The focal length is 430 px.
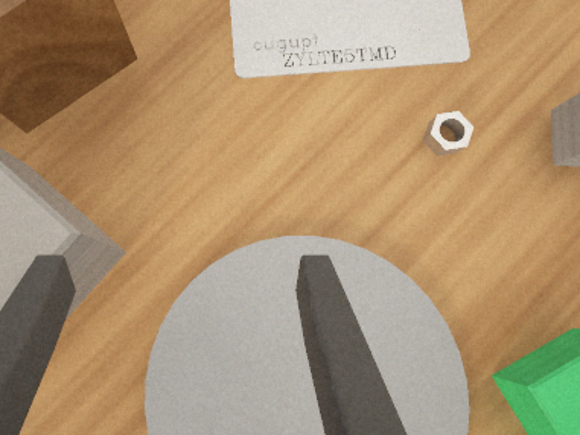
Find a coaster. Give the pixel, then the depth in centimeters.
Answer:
(264, 405), 13.5 centimeters

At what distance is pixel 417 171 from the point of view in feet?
0.53

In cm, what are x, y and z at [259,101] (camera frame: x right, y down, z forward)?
(-1.2, -4.2, 15.9)

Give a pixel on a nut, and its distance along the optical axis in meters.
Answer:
[454, 127], 0.163 meters

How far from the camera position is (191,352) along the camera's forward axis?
0.444 ft

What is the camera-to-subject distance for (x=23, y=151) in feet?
0.47

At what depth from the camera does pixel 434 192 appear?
6.30 inches

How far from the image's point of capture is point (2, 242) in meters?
0.09

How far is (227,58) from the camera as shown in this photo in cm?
16.0

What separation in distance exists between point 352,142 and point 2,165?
0.369 feet

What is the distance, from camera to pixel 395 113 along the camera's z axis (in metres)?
0.16

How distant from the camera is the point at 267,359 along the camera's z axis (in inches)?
5.44

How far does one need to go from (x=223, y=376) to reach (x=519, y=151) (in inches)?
5.09

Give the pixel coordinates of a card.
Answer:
(346,5)

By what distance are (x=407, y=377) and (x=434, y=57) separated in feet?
0.37

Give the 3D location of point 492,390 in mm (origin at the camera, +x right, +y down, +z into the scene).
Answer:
(64, 56, 150)
